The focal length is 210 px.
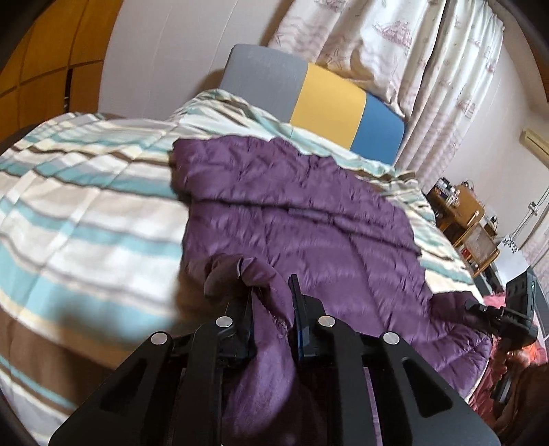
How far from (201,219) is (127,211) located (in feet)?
0.339

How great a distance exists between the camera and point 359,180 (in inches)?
20.94

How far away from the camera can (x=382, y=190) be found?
0.625m

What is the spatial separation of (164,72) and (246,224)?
1342mm

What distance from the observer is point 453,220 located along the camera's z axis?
1255 millimetres

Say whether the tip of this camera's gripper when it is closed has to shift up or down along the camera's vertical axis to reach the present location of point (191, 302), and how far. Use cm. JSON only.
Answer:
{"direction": "down", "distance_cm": 3.2}

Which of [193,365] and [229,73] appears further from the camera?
[229,73]

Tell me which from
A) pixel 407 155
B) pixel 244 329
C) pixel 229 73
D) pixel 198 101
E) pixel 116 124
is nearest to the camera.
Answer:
pixel 244 329

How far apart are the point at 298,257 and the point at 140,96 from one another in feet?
4.864

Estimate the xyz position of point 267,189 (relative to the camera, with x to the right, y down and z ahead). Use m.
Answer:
(-0.010, -0.056, 0.294)

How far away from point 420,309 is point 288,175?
12.53 inches

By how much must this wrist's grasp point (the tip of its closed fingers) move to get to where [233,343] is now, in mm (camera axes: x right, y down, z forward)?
(-15, 8, -60)

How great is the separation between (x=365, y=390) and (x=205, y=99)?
94.5 centimetres

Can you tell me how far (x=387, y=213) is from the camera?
465 millimetres

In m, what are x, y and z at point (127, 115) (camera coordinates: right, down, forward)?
(-1.024, -0.788, 1.041)

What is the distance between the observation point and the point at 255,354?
70 millimetres

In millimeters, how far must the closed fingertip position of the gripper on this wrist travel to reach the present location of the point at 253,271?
28

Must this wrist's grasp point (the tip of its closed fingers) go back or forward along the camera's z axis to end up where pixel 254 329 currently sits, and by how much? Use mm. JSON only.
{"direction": "back", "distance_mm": 51}

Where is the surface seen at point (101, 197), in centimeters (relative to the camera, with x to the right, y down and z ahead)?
(-23.8, -4.4, 21.4)

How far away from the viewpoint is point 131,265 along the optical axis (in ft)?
0.567

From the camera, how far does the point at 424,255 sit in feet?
1.517

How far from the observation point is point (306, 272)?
22.9 cm

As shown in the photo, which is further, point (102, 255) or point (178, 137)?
point (178, 137)

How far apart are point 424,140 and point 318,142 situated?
2.994 ft

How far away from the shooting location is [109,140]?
30.0cm

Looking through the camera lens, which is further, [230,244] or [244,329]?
[230,244]

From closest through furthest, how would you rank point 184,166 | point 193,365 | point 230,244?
point 193,365 < point 230,244 < point 184,166
